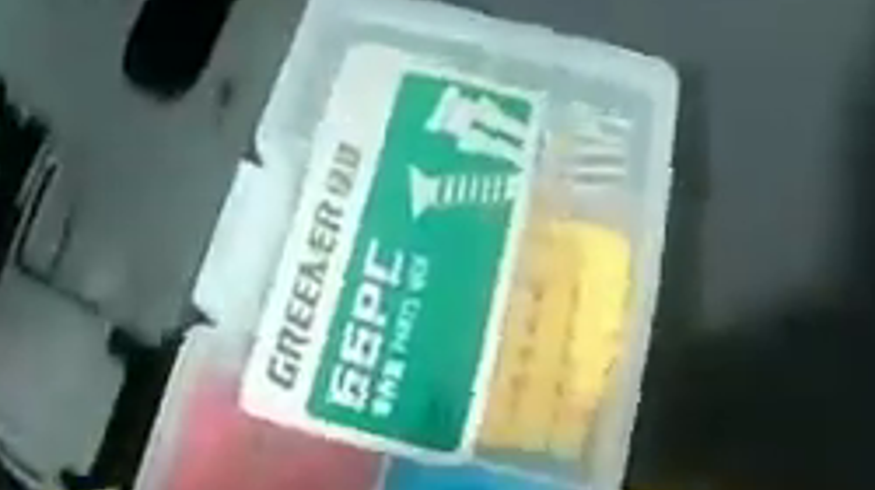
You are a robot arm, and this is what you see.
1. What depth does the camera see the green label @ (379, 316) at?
103 mm
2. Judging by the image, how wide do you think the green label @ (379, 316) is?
32 mm
